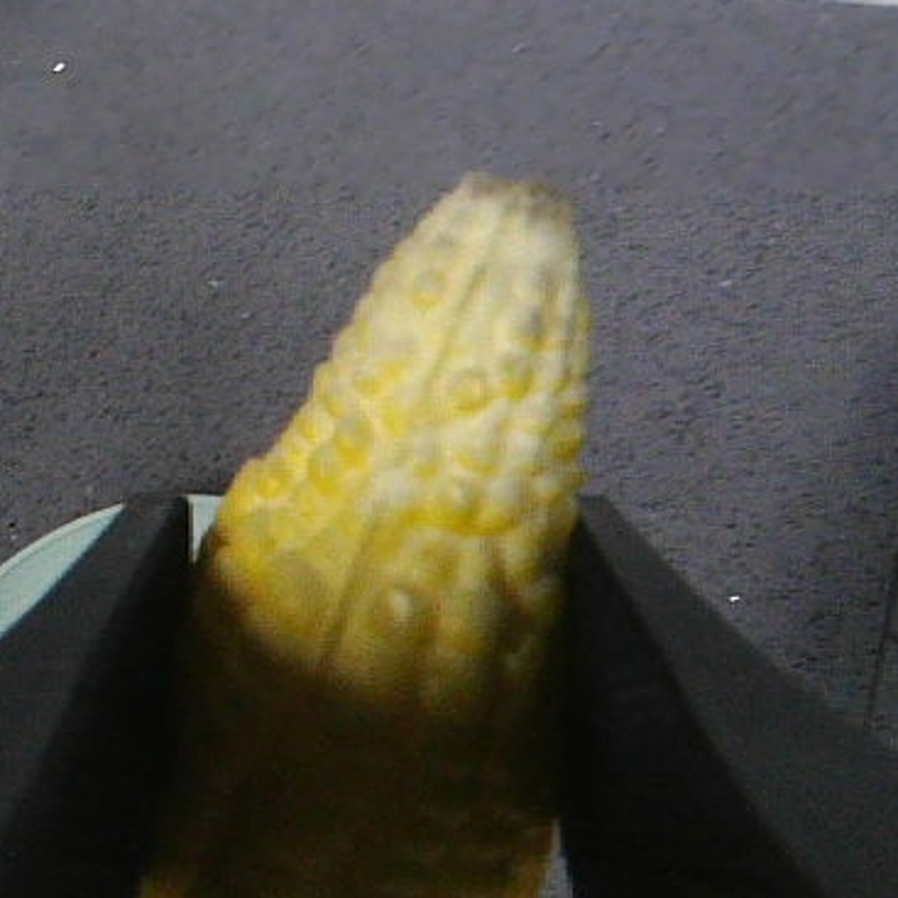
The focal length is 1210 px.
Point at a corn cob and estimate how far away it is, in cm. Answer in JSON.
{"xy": [365, 674], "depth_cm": 9.6}
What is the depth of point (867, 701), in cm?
38.2
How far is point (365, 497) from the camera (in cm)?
10.0
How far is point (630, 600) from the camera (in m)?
0.095
